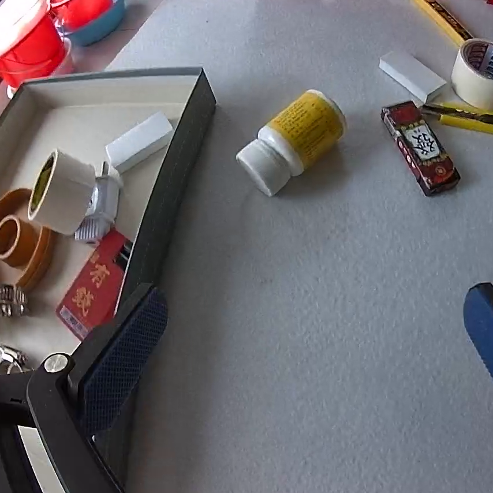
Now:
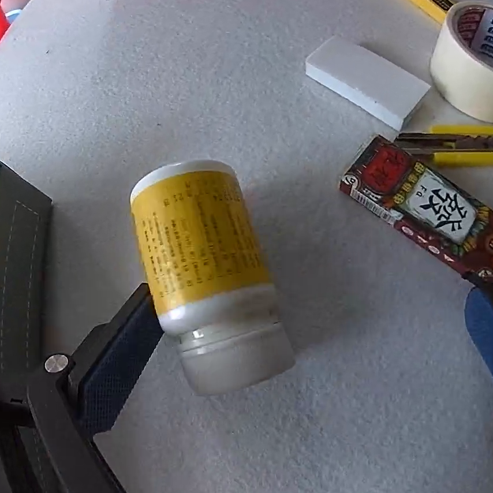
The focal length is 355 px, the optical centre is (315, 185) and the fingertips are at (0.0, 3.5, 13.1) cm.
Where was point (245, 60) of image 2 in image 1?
[345, 52]
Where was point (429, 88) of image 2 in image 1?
[445, 83]
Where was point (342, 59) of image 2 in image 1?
[400, 61]
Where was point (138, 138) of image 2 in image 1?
[277, 81]
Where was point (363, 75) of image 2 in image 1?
[411, 71]
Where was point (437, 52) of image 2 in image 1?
[455, 65]
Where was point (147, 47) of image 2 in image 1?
[284, 33]
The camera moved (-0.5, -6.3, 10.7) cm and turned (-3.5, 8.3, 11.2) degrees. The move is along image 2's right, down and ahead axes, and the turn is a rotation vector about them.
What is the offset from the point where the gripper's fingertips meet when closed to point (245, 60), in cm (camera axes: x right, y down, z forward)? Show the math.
Match in image 1: (345, 52)
Lens distortion: too large to triangulate
Estimated depth ≈ 15.6 cm
Right of the camera ≈ -3.3 cm
Down from the camera ≈ -5.8 cm
From the fingertips = (right, down, depth) − fingertips = (-3.3, -5.8, 15.6) − (0.0, 3.5, 13.1) = (-3.3, -9.3, 2.5) cm
Between the fingers? no
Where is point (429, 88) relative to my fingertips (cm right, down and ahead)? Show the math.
Match in image 1: (445, 83)
Lens distortion: too large to triangulate
Estimated depth ≈ 13.6 cm
Right of the camera ≈ 4.6 cm
Down from the camera ≈ -4.0 cm
From the fingertips = (right, down, depth) − fingertips = (4.6, -4.0, 13.6) − (0.0, 3.5, 13.1) = (4.6, -7.5, 0.5) cm
Between the fingers? no
